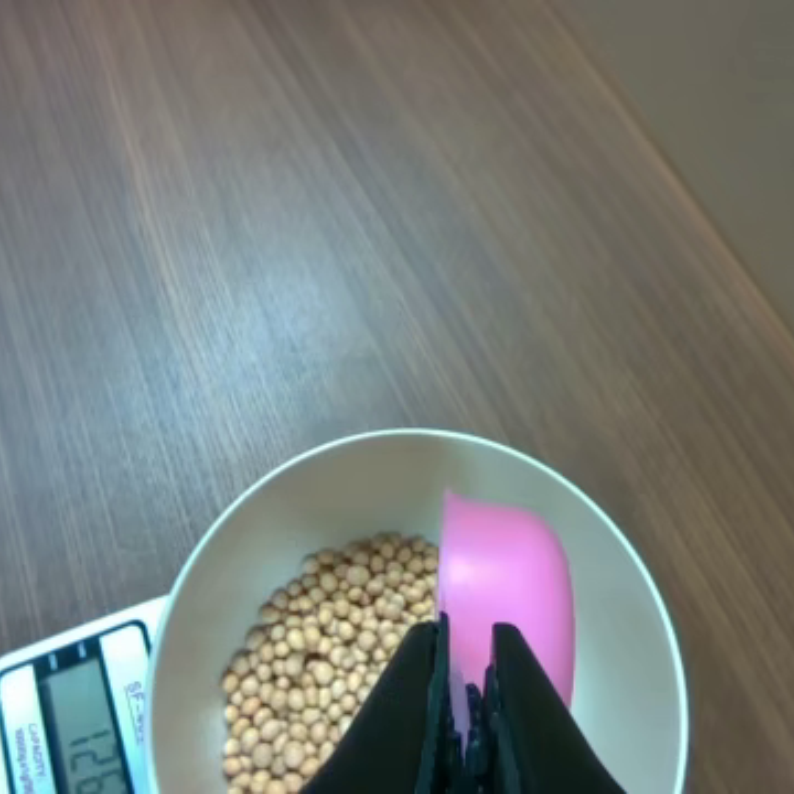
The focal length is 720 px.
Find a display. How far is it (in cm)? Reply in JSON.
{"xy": [73, 687], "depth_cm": 26.6}
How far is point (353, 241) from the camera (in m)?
0.430
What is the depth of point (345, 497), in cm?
26.6
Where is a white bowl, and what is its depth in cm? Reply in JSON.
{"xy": [358, 488], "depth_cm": 26.7}
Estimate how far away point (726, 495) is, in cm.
40.3
